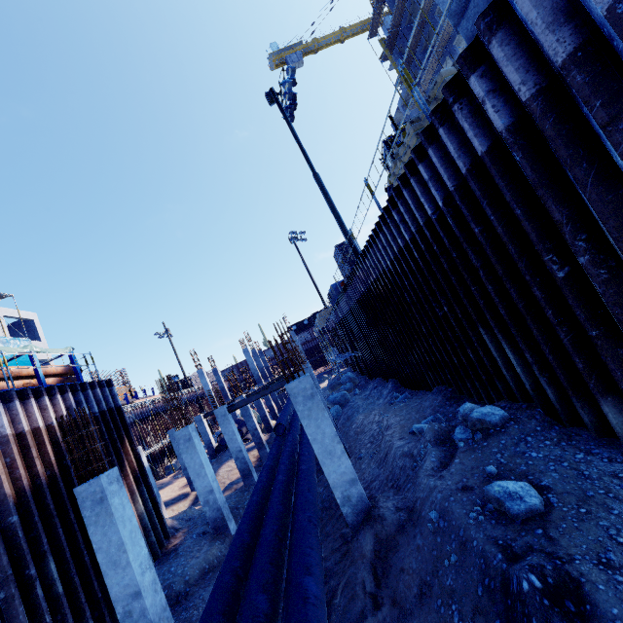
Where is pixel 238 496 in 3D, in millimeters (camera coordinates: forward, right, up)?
(14859, -3459, -8846)

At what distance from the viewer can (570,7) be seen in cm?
309

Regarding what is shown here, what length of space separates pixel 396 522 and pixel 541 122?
6848mm

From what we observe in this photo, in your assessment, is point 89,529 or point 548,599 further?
point 89,529

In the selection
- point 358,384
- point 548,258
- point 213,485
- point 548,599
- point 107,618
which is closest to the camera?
point 548,599

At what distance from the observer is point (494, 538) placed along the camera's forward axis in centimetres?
422

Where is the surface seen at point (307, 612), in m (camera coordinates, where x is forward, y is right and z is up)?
(4.40, -0.06, -4.25)

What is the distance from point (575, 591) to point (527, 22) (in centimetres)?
609

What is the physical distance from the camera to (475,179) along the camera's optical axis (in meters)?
5.11

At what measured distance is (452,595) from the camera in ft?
14.2

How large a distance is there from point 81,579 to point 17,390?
220 inches

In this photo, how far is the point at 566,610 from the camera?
10.2 feet

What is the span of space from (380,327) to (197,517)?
11.9m

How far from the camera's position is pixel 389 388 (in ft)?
53.9

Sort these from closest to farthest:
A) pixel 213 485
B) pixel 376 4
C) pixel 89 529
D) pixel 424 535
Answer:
pixel 424 535 → pixel 89 529 → pixel 213 485 → pixel 376 4

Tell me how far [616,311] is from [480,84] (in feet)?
11.4

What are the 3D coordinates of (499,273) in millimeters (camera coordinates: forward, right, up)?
(5500, 3326, 679)

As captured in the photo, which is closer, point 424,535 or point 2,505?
point 424,535

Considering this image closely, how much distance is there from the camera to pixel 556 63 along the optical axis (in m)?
3.30

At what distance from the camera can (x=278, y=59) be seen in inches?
2212

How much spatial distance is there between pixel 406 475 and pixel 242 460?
37.1 feet

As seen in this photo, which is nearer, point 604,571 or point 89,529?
point 604,571

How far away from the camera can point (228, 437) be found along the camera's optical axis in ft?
53.8
